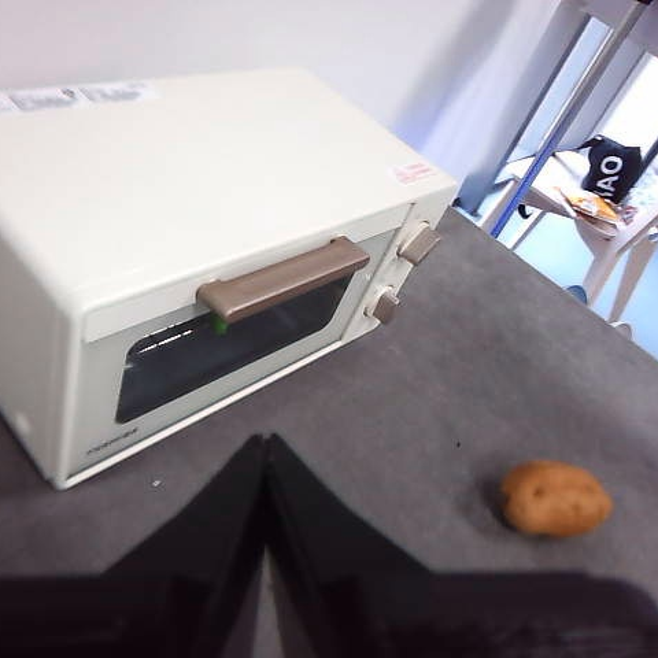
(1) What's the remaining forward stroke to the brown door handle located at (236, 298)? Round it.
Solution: 25cm
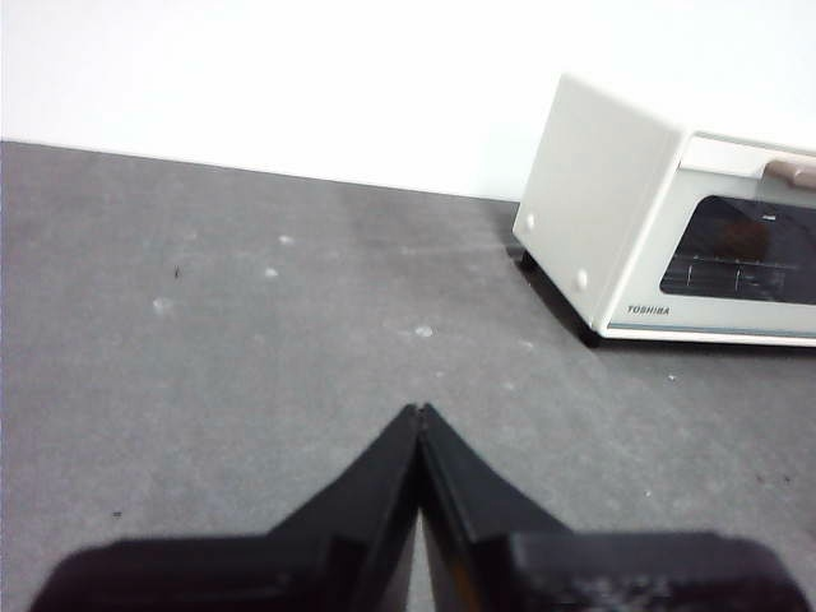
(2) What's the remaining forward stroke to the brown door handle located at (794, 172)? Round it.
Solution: 32cm
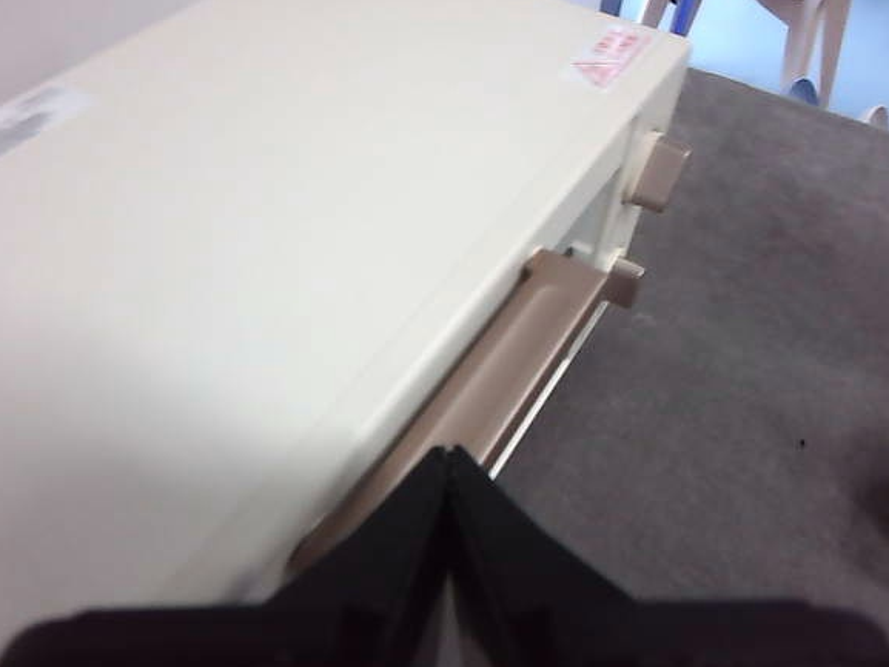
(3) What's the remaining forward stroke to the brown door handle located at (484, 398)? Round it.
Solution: 8cm
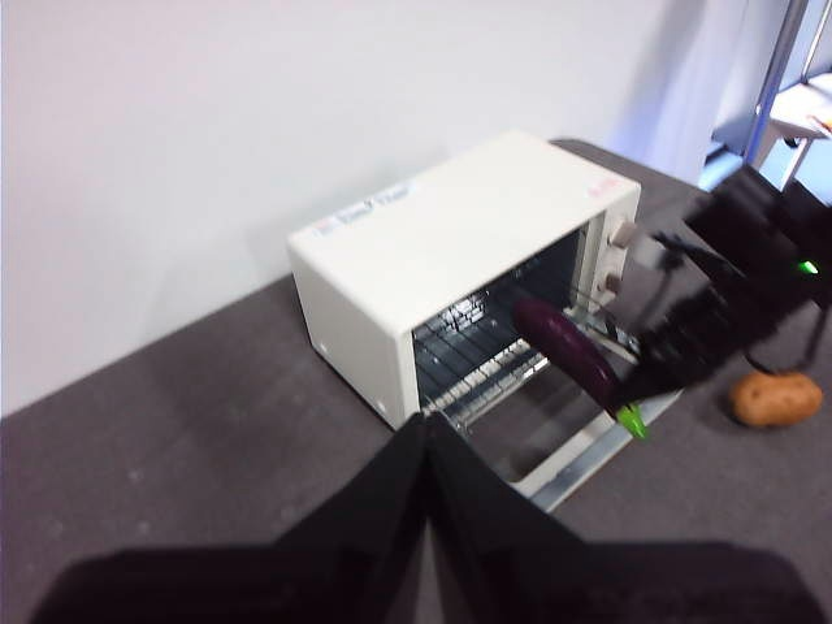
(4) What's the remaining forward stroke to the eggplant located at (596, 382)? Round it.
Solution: 38cm
